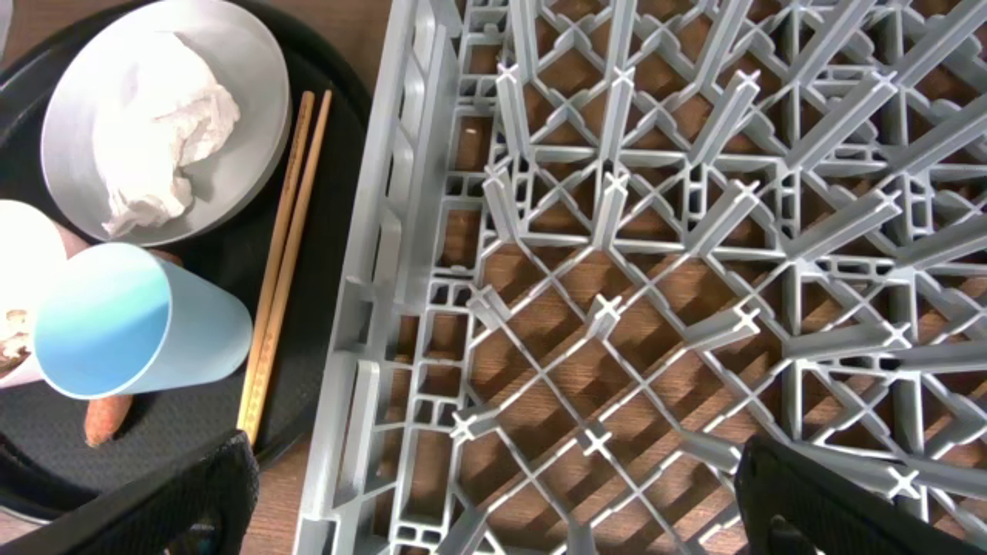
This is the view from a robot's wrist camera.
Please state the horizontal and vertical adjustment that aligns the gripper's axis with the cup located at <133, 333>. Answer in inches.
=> The alignment correction needed for the cup located at <133, 333> in the gripper frame is 8.5 in to the left and 3.3 in down.
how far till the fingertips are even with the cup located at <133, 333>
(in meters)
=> 0.183 m ahead.
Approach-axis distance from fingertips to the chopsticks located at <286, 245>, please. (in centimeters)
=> Approx. 23.8 cm.
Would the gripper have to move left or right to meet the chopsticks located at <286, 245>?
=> It's left for the chopsticks located at <286, 245>.
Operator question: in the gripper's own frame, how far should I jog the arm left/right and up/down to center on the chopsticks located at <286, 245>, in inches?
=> Move the gripper 5.4 in to the left and 1.9 in down.
